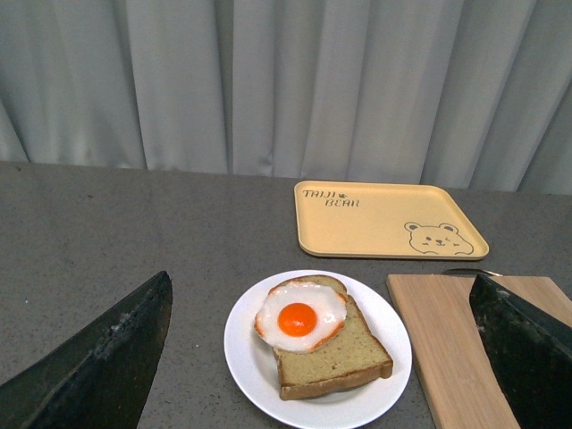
From the gripper camera's point of view, where exactly is the egg? Please answer with x, y, z in centimeters using the axes x right, y up, z backward.
=> (1.5, -9.9, -36.6)
